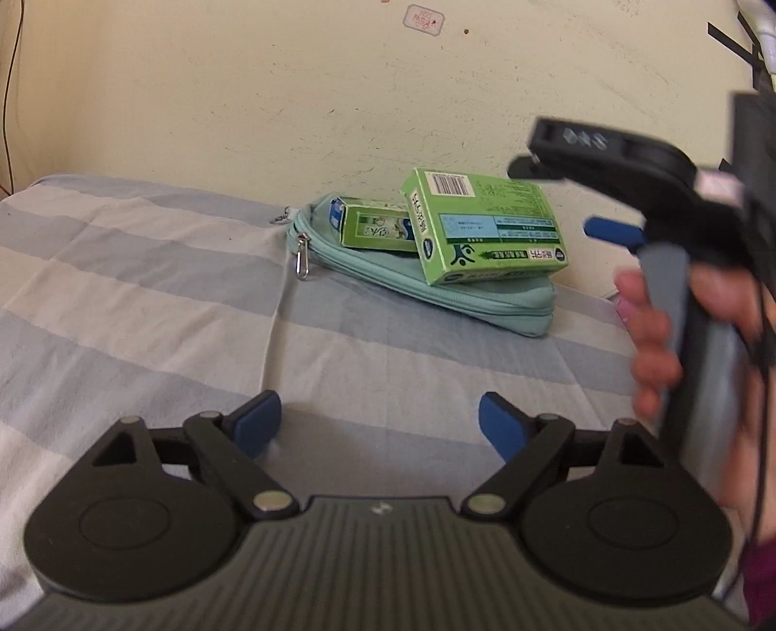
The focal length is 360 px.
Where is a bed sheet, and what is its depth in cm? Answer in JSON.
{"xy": [145, 301], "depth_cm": 18.0}
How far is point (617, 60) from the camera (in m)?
0.23
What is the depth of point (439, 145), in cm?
30.6
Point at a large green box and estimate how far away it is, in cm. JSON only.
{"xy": [485, 232], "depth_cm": 23.3}
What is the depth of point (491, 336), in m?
0.25
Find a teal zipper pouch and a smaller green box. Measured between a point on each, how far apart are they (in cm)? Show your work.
Teal zipper pouch: at (436, 291), depth ≈ 23.7 cm
Smaller green box: at (376, 227), depth ≈ 24.8 cm
Offset in the image plane ≈ 6.0 cm
Depth offset = 24.8 - 23.7 = 1.1 cm
Straight-line distance = √(offset in the image plane² + depth offset²) = √(6.0² + 1.1²) = 6.1 cm
